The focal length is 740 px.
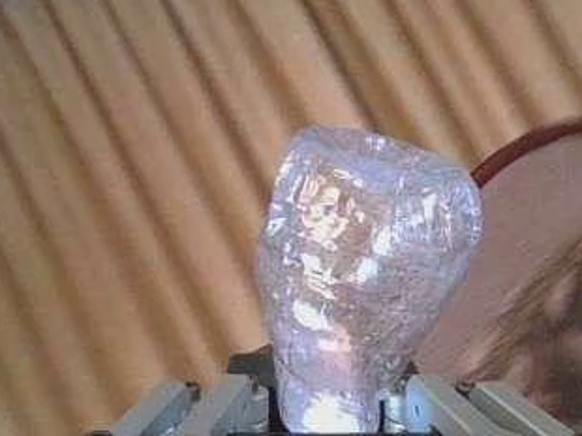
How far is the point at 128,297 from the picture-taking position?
5.987 ft

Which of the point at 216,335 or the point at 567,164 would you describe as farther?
the point at 216,335

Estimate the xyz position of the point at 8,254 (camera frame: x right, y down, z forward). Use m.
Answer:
(-0.716, 0.092, 1.856)

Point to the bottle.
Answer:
(363, 254)

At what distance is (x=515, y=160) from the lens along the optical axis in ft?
4.33

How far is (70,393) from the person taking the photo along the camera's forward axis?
6.021 feet

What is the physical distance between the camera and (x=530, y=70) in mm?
1708

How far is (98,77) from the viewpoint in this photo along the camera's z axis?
6.023ft

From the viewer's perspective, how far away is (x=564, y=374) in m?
1.15

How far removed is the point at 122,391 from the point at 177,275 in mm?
329

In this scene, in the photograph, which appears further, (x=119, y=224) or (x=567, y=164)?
(x=119, y=224)

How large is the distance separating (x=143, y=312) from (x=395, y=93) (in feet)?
2.67

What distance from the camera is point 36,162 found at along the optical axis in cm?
185.7

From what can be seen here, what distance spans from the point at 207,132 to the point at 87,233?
0.40 metres

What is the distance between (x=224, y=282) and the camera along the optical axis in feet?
5.92

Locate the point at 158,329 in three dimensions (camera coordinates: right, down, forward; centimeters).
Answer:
(-32.5, 27.4, 181.4)

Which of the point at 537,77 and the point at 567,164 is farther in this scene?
the point at 537,77

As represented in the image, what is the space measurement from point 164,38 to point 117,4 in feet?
0.50
